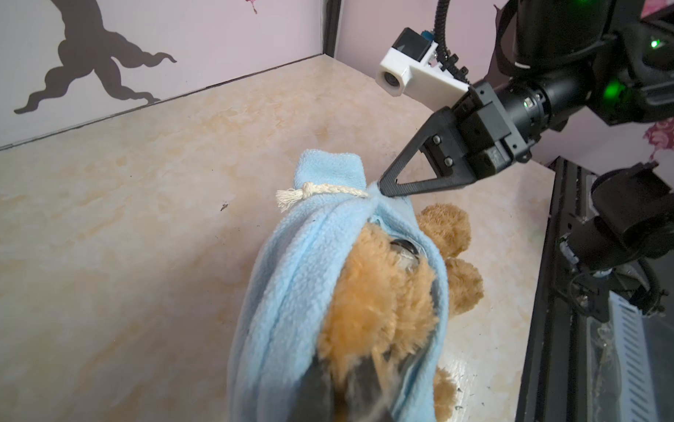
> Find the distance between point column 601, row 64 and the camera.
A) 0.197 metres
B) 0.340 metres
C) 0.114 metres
A
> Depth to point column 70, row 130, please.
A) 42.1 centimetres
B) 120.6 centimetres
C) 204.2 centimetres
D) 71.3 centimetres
A
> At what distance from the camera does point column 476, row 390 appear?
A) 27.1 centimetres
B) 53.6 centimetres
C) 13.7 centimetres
A
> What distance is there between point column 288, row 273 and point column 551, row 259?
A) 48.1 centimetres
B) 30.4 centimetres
A
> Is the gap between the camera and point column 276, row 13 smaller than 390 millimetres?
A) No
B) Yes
A
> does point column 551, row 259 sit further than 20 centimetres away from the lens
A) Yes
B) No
A
